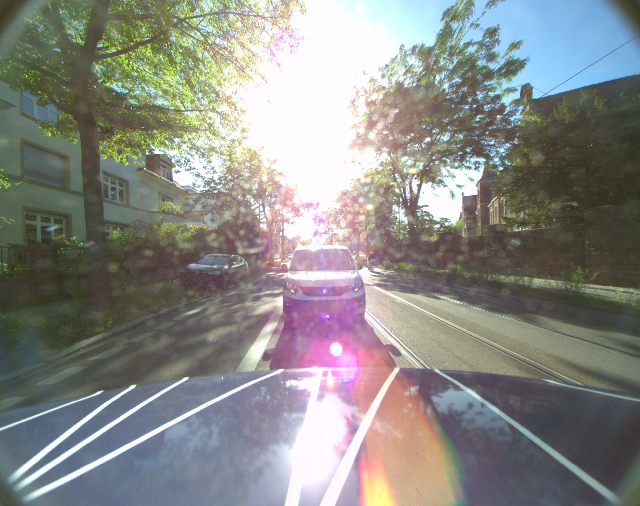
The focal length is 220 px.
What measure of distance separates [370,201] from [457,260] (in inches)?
455

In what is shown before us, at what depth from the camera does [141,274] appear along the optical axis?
10846mm

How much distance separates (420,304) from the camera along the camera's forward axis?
7113 mm

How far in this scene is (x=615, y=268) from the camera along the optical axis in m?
7.67

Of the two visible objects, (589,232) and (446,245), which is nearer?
(589,232)

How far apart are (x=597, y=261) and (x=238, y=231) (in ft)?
93.9

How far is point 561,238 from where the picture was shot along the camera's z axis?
930cm

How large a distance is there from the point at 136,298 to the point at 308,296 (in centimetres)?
572

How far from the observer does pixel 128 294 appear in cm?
599

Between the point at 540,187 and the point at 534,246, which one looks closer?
the point at 534,246

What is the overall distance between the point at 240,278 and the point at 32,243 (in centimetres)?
963

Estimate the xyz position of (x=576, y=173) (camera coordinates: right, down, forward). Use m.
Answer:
(14.61, -4.68, 12.87)

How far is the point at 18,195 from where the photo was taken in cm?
1026

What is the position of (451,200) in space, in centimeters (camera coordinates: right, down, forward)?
(1010, -428, 1746)

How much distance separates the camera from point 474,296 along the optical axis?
8.26 m

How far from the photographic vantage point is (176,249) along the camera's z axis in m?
14.0

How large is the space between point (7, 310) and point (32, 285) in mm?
836

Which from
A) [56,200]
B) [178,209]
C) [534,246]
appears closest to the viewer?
[534,246]

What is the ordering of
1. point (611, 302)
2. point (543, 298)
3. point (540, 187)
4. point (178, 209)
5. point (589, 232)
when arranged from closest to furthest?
point (611, 302) → point (543, 298) → point (589, 232) → point (540, 187) → point (178, 209)

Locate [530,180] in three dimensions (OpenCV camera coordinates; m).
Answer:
(12.21, -4.38, 13.09)

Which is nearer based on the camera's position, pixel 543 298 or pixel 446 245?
pixel 543 298

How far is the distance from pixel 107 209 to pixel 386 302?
18280 mm

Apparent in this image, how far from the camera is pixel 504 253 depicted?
1207 centimetres
